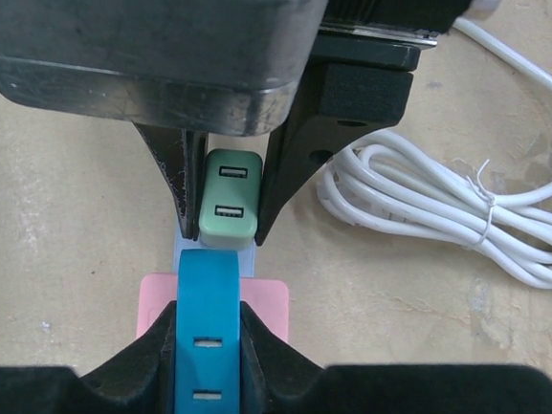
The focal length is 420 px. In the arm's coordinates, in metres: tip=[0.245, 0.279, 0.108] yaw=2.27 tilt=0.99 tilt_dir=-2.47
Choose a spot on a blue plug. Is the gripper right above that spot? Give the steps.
Blue plug: at (208, 285)
Spot straight below the gripper: (210, 306)
Offset right in the image ≈ -0.002 m
Offset up in the image ≈ 0.006 m
Image right, in the arm's axes = (cos(yaw), sin(yaw)) = (cos(2.27), sin(2.27)) = (-0.644, 0.765)
Image up, in the arm's axes = (-sin(yaw), cos(yaw)) = (-0.765, -0.644)
Move = offset right × image right + offset up × image up = -0.002 × (-0.644, 0.765) + 0.006 × (-0.765, -0.644) = (-0.003, -0.005) m
Target = tip + move = (0.245, 0.279) + (-0.003, -0.005) = (0.242, 0.274) m
Distance to move = √((-0.003)² + (-0.005)²) = 0.006 m
Lined up (within 0.02 m)? 0.006 < 0.02, so yes
